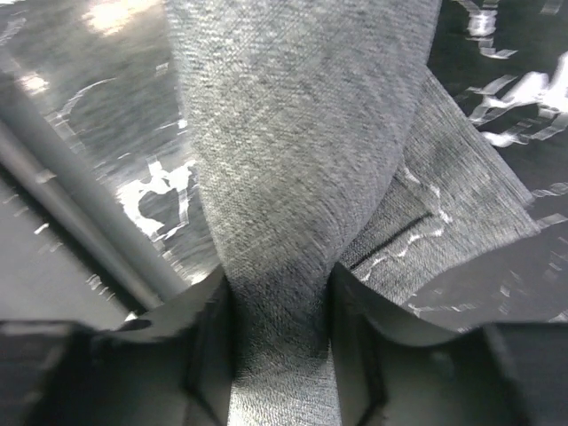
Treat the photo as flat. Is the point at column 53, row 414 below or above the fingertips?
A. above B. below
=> B. below
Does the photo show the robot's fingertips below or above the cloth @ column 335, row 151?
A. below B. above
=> A. below
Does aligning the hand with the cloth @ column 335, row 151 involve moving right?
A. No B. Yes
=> B. Yes
